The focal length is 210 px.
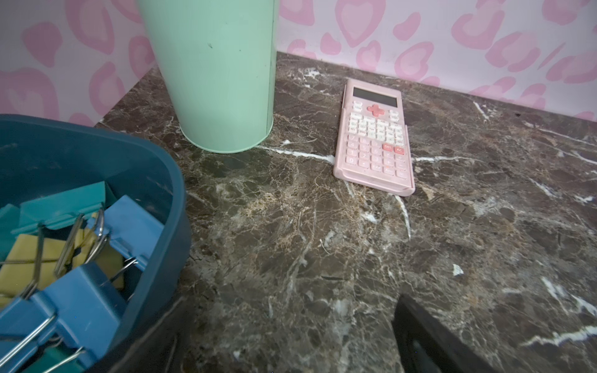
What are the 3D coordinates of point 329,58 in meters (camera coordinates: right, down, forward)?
(0.065, -0.204, 0.355)

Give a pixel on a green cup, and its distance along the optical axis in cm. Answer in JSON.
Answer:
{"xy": [219, 80], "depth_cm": 15.5}

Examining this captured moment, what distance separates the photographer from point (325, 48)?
13.60 inches

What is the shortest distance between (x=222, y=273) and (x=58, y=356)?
9.0cm

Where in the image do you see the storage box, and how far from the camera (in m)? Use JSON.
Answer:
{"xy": [176, 206], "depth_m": 0.112}

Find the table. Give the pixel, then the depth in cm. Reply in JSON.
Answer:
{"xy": [323, 258], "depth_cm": 17.3}

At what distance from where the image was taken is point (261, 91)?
7.16 inches

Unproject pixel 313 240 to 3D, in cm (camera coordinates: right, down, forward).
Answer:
(1.9, 4.4, 18.0)

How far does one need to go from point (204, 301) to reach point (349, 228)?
0.127m

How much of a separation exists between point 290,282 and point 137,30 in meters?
0.383

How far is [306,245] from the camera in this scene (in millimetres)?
177

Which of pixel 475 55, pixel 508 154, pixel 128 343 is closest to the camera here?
pixel 128 343

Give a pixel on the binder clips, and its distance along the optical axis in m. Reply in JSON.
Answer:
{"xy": [81, 233], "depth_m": 0.146}

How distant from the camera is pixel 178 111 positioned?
0.631 feet

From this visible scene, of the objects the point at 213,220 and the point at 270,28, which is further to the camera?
the point at 213,220

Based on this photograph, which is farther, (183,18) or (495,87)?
(495,87)

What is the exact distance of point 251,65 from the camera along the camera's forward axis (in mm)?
156

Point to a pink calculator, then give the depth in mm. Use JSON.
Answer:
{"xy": [375, 138], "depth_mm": 233}

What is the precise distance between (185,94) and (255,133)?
0.068 metres

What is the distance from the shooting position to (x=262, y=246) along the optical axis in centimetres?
17.2

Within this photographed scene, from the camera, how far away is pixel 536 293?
17.9cm

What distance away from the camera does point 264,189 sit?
0.200 metres
